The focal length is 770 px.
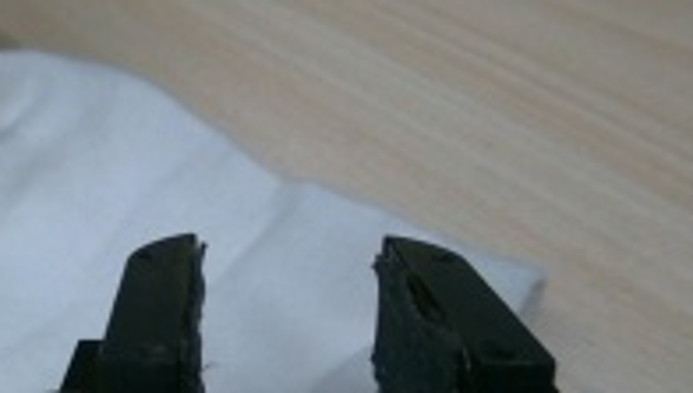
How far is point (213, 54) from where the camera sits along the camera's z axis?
0.21 meters

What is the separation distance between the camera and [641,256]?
167 mm

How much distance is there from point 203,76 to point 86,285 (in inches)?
2.65

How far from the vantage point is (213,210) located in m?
0.17

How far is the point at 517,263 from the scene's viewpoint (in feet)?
0.53

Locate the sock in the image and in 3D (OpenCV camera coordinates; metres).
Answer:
(58,207), at (-0.068, 0.002, 0.175)

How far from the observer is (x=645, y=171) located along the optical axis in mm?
180

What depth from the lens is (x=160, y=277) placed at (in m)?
0.08

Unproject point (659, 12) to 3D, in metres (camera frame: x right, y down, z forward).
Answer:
(0.076, -0.045, 0.209)

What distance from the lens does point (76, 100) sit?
185 millimetres

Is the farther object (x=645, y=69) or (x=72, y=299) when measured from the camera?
(x=645, y=69)

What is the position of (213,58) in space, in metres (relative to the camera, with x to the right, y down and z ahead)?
(-0.036, -0.037, 0.207)

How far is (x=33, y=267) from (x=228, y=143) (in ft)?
0.18

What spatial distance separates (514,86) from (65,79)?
0.11 metres

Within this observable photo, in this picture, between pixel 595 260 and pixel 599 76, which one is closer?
pixel 595 260

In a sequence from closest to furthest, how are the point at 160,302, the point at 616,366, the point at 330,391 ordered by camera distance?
1. the point at 160,302
2. the point at 330,391
3. the point at 616,366

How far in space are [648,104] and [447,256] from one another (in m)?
0.12

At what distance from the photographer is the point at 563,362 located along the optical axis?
15.4cm
